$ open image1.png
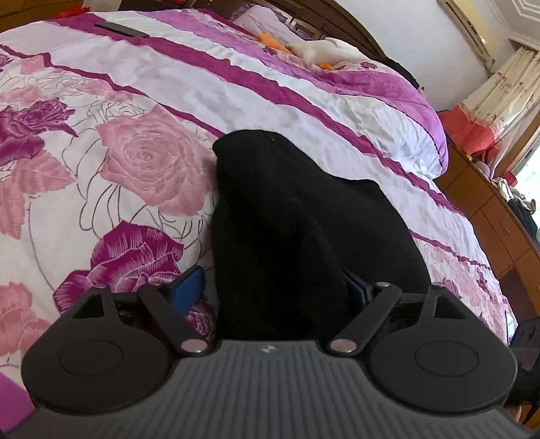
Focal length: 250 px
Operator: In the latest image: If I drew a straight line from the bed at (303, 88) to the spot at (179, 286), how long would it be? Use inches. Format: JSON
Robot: {"estimate_in": 28}
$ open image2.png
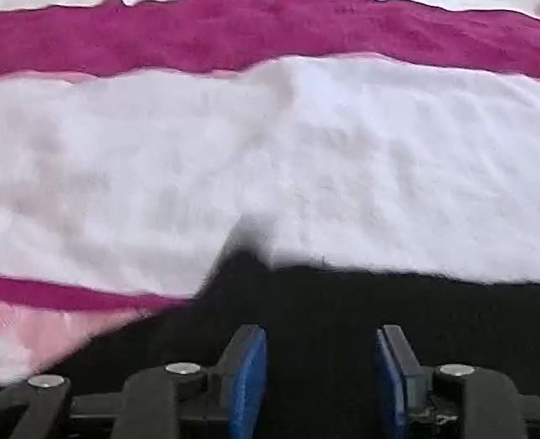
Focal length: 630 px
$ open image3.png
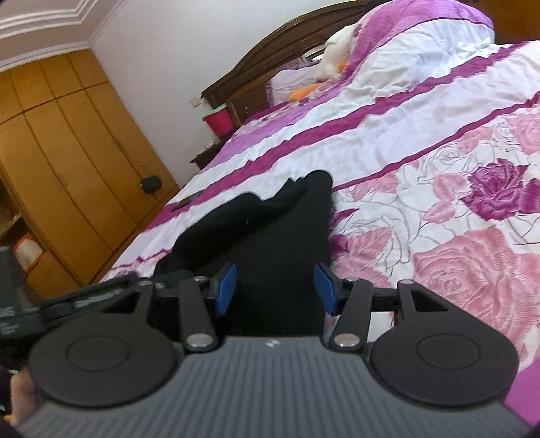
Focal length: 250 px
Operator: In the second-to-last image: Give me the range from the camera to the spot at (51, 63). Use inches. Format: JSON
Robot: {"estimate_in": 17}
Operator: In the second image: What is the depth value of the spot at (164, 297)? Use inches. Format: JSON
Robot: {"estimate_in": 10}
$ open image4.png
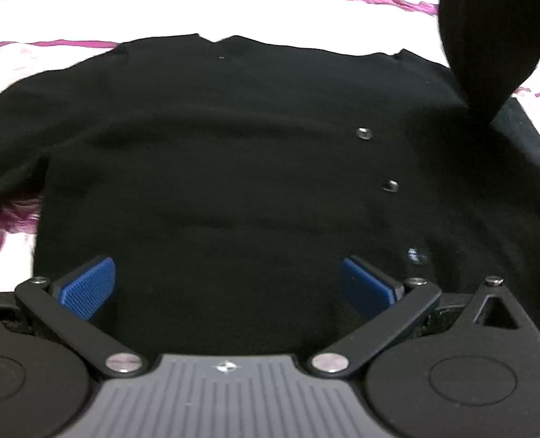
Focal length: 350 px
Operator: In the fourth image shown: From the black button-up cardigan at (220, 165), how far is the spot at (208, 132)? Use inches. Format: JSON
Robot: {"estimate_in": 1}
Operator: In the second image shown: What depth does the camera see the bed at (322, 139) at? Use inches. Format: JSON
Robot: {"estimate_in": 13}
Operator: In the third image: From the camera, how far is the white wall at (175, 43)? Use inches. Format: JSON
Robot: {"estimate_in": 75}
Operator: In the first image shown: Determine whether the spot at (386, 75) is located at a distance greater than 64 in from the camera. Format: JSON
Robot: {"estimate": false}
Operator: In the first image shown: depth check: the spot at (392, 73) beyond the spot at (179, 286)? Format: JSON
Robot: {"estimate": true}
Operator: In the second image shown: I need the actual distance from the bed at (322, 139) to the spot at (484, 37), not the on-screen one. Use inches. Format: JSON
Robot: {"estimate_in": 9}
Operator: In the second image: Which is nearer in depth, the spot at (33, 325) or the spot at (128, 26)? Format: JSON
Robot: {"estimate": "spot at (33, 325)"}
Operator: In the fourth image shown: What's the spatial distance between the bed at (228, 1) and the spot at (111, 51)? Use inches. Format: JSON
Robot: {"estimate_in": 8}
